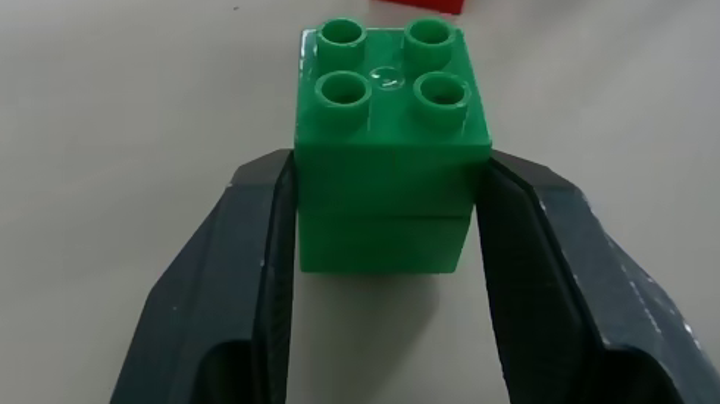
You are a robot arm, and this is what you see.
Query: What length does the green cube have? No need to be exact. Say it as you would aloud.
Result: Five centimetres
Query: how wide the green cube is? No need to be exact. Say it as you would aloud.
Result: Three centimetres
